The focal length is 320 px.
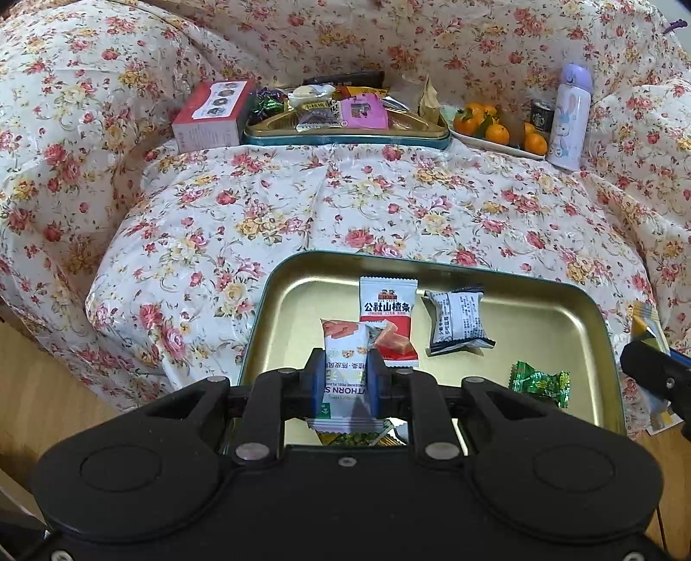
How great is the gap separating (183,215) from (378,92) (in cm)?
36.3

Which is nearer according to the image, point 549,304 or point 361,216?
point 549,304

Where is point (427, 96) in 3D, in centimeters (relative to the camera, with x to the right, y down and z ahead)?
(12.3, -29.2, 43.7)

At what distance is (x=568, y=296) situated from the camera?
262 millimetres

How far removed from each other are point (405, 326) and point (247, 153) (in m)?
0.33

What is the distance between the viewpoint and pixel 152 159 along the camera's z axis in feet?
1.31

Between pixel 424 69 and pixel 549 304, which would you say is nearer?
pixel 549 304

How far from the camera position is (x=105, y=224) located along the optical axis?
1.053 ft

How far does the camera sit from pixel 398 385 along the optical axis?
0.10 metres

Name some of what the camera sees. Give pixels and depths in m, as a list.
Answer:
- red box (212, 117): 0.373 m
- flowery cloth (389, 199): 0.363 m
- small dark can (542, 119): 0.455 m
- green crinkly candy (540, 383): 0.222 m

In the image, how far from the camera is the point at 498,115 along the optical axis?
518mm

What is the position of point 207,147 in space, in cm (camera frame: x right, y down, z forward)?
(-20.3, -19.2, 40.4)

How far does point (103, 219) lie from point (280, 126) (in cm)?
27.5

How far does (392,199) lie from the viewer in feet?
1.19

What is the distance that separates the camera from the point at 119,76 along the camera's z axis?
277mm

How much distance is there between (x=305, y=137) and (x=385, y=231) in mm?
187

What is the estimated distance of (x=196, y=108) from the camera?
38.3cm

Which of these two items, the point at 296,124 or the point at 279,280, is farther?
the point at 296,124
